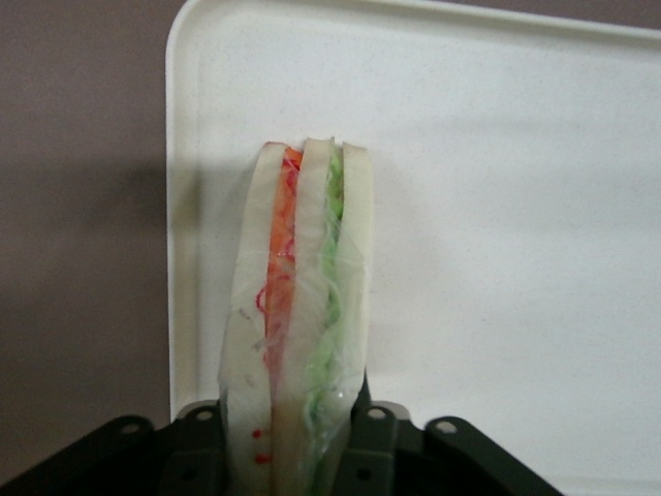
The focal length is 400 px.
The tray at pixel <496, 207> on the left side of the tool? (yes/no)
No
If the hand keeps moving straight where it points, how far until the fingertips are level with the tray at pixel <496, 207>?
1.9 in
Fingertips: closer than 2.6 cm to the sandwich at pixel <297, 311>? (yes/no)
No
